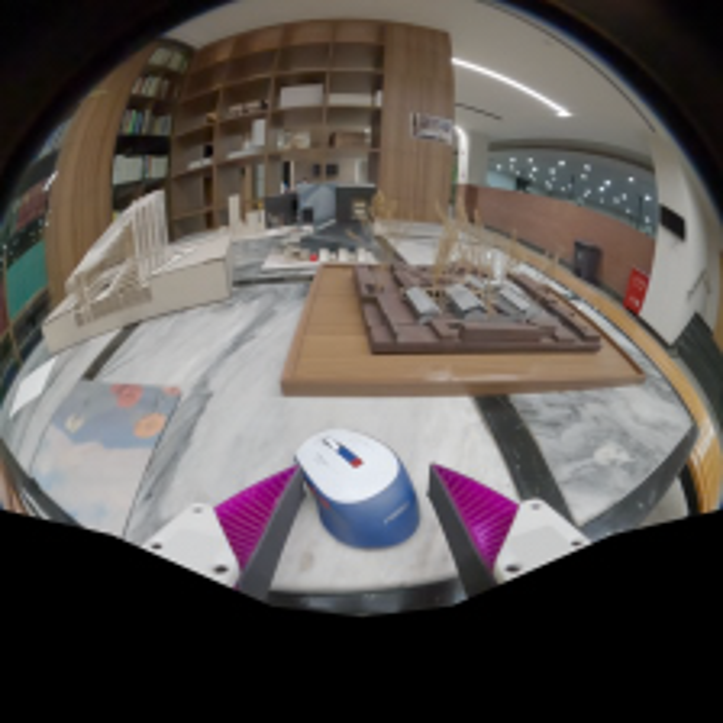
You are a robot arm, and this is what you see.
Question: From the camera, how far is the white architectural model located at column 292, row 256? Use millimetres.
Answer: 681

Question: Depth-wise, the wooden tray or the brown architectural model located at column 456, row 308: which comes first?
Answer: wooden tray

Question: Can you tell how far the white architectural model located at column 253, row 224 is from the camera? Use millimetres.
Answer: 1358

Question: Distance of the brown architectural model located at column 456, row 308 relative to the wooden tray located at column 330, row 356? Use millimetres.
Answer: 195

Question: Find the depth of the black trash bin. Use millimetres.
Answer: 3090

